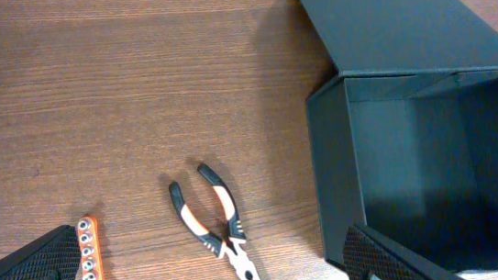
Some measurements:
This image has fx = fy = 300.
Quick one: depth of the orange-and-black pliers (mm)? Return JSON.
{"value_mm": 300}
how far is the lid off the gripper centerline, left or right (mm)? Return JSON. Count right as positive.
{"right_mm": 201}
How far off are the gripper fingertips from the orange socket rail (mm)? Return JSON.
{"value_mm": 246}
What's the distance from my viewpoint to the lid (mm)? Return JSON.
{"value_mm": 319}
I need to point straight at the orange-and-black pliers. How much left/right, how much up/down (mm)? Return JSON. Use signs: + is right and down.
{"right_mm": 9, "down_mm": 162}
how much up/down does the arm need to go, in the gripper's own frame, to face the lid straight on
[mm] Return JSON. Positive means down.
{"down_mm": -34}
